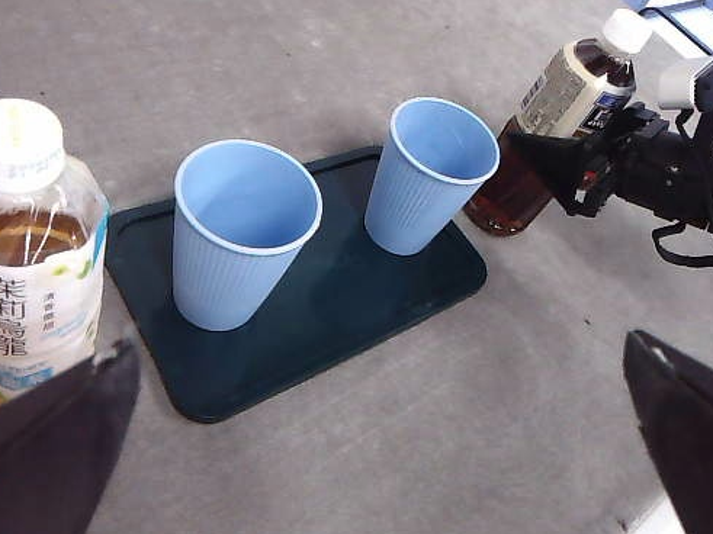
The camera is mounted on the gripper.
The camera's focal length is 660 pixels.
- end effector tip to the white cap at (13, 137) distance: 6.7 in
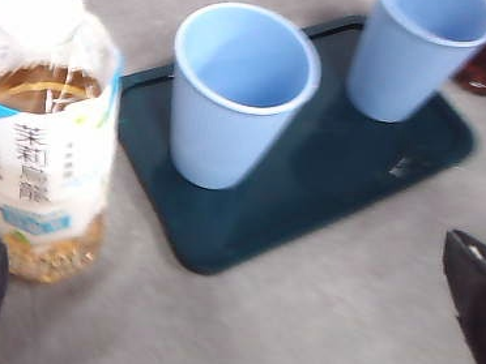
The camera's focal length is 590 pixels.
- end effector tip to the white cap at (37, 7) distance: 4.8 in
